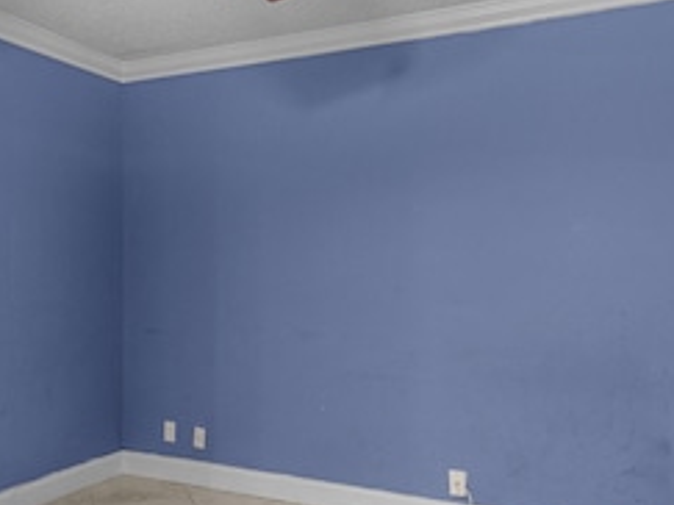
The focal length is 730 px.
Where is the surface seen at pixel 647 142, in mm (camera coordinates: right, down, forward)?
(1231, -432, 3155)

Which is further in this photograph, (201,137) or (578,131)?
(201,137)

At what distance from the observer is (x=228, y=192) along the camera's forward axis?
3.89 metres

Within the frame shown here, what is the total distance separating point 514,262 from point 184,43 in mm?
1974

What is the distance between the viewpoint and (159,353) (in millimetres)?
4000

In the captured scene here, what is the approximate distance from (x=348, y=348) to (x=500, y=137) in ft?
3.99

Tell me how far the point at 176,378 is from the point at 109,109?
5.11ft

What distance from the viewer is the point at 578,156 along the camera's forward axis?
3251 mm

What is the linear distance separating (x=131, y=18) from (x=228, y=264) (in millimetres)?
1317

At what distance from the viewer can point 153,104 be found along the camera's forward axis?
13.3 feet

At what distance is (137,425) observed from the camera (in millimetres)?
4033

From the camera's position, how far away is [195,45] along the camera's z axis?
3.82 meters

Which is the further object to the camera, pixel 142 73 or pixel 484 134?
pixel 142 73

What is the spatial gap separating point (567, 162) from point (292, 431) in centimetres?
183

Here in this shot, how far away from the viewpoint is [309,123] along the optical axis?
3.73 m

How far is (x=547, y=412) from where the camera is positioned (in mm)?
3244

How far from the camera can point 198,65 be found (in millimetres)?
3939

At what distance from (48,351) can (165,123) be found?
140cm

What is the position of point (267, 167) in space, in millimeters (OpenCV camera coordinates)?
(-387, -430, 3813)

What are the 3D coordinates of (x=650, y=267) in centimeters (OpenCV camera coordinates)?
(125, 7, 313)
